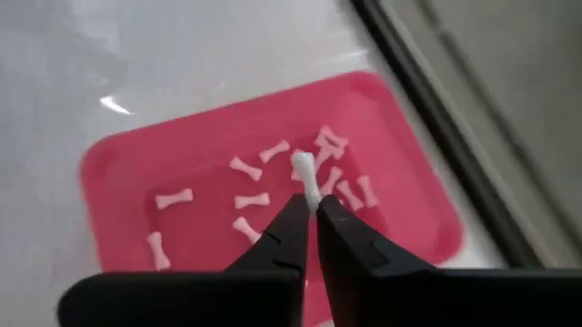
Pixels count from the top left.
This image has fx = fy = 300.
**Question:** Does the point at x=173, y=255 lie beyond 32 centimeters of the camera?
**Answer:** no

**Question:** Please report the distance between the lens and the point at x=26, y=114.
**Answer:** 21.6 centimeters

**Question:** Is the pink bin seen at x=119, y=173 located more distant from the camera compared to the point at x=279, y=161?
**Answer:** no

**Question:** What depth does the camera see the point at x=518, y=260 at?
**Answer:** 22.6 centimeters

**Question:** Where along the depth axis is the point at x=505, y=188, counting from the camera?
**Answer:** 25.6 centimeters

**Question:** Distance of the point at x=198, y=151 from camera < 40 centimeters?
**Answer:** yes

